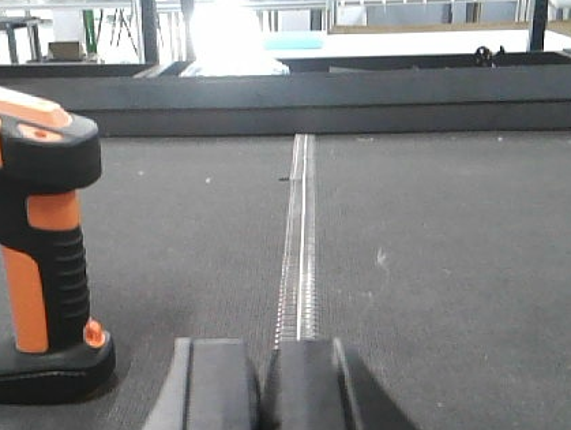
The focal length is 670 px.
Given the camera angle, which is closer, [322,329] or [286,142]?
[322,329]

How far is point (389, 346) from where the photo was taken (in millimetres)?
446

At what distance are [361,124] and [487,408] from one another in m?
0.629

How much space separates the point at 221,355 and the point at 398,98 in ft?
2.893

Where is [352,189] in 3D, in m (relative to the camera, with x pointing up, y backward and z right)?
(0.029, -0.746, 0.073)

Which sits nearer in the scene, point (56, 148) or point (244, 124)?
point (56, 148)

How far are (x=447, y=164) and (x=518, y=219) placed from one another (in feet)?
0.586

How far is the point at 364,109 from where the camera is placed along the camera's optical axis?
960 millimetres

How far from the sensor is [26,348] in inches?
15.50

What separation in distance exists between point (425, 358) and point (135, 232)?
0.318 m

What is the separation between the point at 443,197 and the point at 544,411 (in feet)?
1.161

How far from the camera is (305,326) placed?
1.543 feet

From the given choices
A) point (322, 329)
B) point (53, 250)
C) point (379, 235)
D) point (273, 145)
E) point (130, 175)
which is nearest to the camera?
point (53, 250)

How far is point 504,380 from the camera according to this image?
408 mm

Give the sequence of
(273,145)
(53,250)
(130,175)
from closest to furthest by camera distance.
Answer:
1. (53,250)
2. (130,175)
3. (273,145)

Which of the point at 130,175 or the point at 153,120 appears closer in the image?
the point at 130,175

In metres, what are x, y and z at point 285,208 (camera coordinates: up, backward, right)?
(0.007, -0.694, 0.000)

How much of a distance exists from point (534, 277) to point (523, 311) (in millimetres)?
60

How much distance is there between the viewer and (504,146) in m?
0.882

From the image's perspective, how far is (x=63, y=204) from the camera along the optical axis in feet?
1.207

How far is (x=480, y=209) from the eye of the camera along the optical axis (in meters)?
0.675

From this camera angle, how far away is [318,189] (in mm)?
749

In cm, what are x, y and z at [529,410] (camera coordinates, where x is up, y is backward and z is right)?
(-10.7, -38.2, 13.4)
